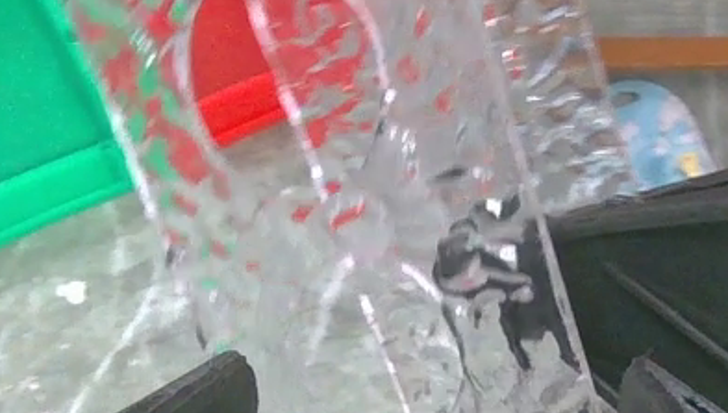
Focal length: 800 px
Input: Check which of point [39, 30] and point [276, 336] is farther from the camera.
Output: Point [39, 30]
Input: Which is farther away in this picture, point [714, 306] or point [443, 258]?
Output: Point [714, 306]
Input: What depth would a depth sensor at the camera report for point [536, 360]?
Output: Around 12.1 centimetres
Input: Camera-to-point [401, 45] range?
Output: Around 11.8 centimetres
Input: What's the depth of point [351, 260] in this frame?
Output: Around 13.3 centimetres
